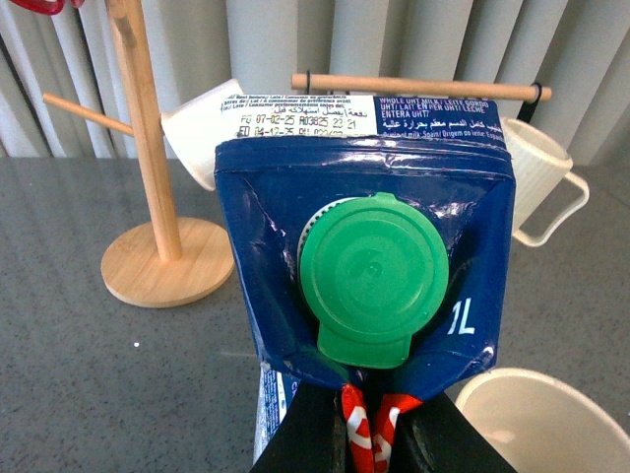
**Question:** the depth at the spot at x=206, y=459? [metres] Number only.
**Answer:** 0.250

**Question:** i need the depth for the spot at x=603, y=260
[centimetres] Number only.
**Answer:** 47.3

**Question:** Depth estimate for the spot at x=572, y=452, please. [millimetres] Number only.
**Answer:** 220

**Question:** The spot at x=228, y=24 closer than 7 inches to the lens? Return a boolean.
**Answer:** False

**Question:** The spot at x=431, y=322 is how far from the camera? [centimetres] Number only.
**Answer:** 7.5

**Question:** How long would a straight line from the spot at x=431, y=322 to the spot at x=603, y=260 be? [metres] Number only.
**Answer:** 0.516

